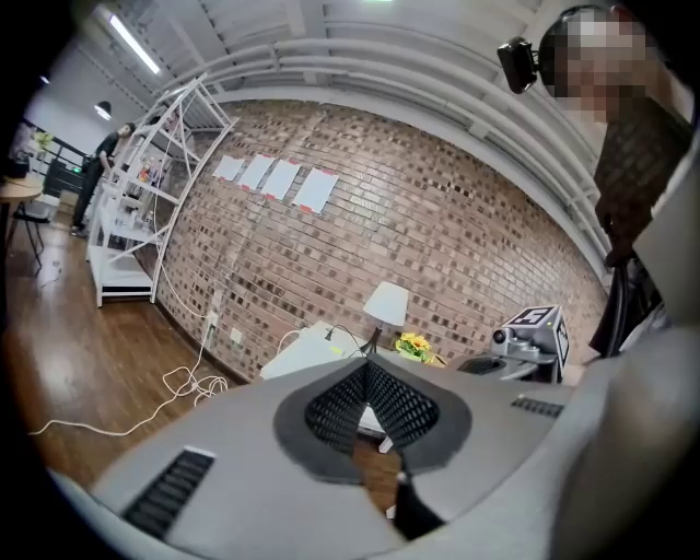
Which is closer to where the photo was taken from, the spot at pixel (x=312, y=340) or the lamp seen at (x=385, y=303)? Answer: the spot at pixel (x=312, y=340)
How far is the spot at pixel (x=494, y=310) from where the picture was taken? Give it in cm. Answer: 93.8 centimeters
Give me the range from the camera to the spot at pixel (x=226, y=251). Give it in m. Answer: 0.954 meters
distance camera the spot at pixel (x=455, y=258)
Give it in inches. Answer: 37.7 inches
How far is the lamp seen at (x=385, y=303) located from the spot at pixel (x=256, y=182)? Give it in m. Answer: 1.207 meters
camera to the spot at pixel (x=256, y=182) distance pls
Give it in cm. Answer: 98.2 centimeters
